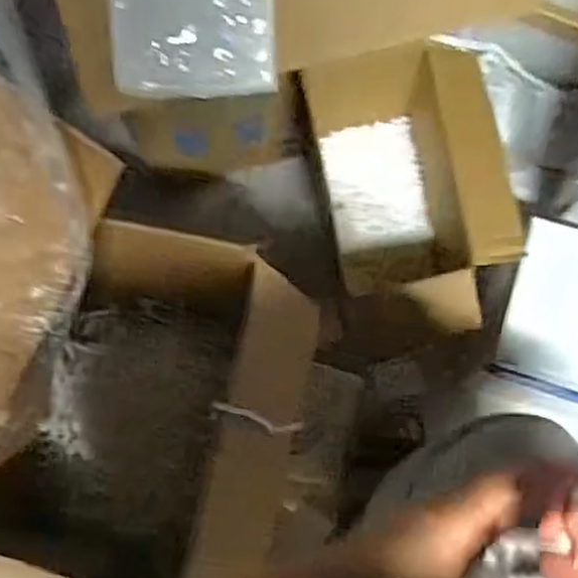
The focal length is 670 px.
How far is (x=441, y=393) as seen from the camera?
3.126 feet

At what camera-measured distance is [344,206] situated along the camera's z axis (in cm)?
100.9

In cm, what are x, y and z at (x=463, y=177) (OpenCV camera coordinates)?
(20.5, -11.9, 84.9)

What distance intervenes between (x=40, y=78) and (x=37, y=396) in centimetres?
49.9

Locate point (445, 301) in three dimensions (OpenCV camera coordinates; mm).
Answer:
(189, 24, 834)

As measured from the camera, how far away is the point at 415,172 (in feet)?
3.347

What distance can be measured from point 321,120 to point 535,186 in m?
0.365

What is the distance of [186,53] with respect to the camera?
580 millimetres

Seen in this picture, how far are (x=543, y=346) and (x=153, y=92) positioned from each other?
53.8 centimetres

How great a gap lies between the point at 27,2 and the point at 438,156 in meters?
0.561

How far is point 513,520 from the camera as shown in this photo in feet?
1.048

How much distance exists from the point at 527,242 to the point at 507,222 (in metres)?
0.044

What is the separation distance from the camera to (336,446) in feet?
3.018

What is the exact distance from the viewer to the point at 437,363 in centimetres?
95.7

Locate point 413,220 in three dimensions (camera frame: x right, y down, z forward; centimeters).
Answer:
(17.3, -8.4, 99.6)

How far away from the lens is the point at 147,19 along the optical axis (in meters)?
0.576

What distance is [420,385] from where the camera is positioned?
0.963 meters
